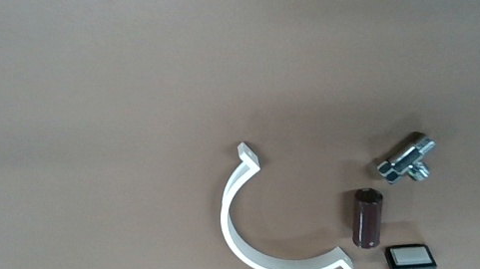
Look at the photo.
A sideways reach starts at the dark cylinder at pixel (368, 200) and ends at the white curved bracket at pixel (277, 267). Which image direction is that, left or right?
left
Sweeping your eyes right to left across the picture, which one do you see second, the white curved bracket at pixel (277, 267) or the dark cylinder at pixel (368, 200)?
the white curved bracket
